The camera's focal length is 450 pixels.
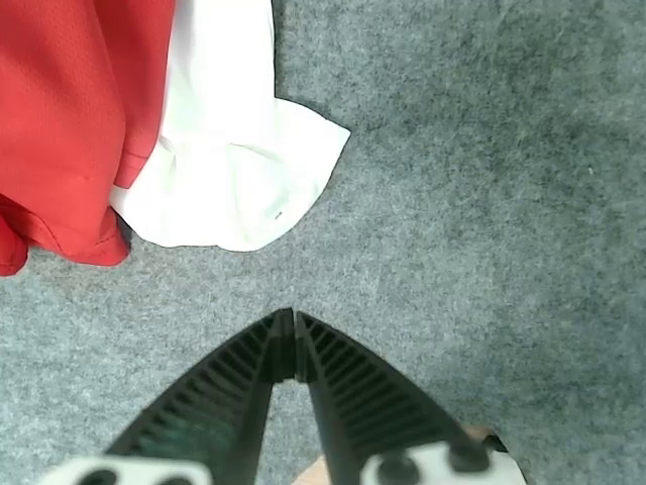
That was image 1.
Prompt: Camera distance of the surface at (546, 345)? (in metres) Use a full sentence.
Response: By my estimate, the surface at (546, 345) is 0.232 meters from the camera.

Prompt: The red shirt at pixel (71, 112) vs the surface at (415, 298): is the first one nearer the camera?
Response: yes

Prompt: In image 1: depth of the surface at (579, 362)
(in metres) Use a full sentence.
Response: The image puts the surface at (579, 362) at a depth of 0.233 meters.

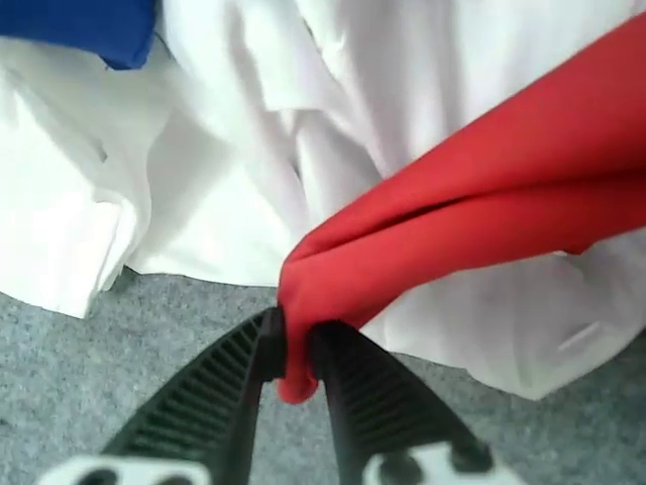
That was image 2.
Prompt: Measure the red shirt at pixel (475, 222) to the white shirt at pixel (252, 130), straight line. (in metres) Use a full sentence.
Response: The real-world distance between the red shirt at pixel (475, 222) and the white shirt at pixel (252, 130) is approximately 0.056 meters.

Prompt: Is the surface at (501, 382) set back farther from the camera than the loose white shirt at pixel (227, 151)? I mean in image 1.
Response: yes

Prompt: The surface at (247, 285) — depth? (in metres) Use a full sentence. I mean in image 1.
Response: The surface at (247, 285) appears at a camera distance of 0.232 meters.

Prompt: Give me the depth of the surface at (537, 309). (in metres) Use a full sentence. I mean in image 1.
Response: The camera sees the surface at (537, 309) at a depth of 0.228 meters.

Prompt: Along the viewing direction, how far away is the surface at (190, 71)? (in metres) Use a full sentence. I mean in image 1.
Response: In camera coordinates, the surface at (190, 71) has a depth of 0.194 meters.

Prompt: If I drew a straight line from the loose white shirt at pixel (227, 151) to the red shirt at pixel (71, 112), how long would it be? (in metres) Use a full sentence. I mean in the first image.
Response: The estimated distance from the red shirt at pixel (71, 112) to the loose white shirt at pixel (227, 151) is 0.064 meters.

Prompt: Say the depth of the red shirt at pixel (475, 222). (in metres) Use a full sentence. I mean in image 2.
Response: The z-distance from the camera to the red shirt at pixel (475, 222) is 0.104 meters.

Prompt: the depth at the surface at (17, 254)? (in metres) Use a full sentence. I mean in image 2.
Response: The camera is separated from the surface at (17, 254) by 0.169 meters.

